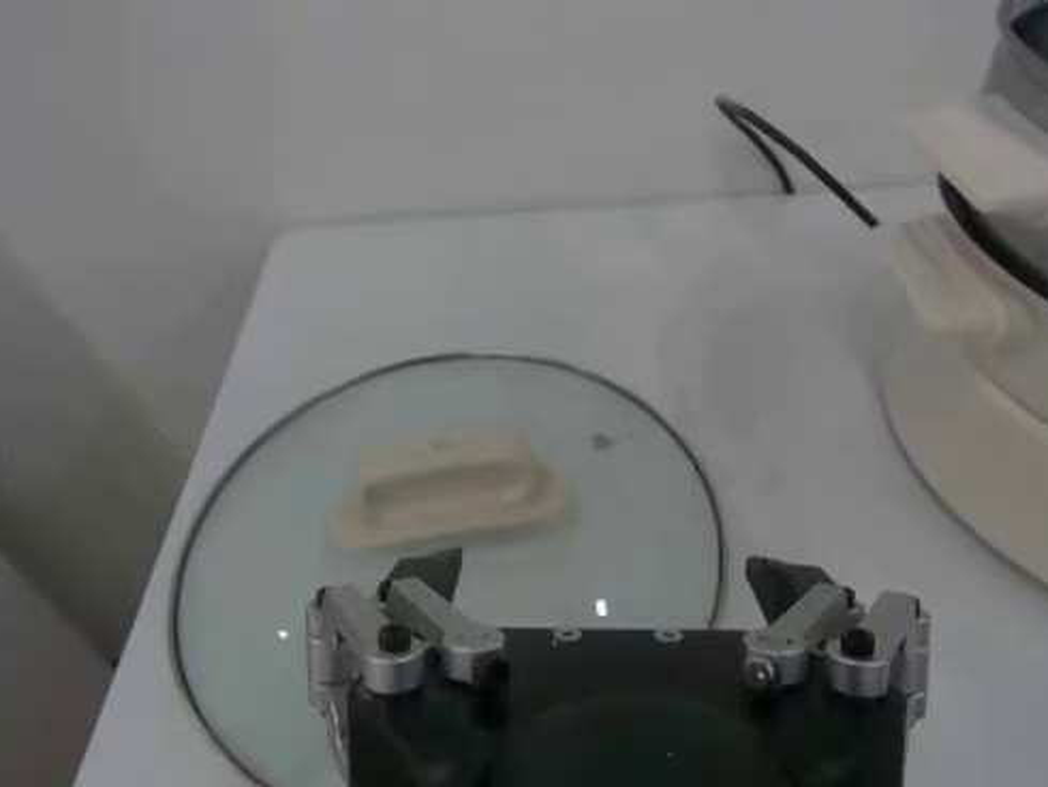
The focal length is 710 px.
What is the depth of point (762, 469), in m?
0.403
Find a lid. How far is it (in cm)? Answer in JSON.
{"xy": [604, 561], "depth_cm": 35.3}
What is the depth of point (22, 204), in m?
0.552
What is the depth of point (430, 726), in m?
0.130
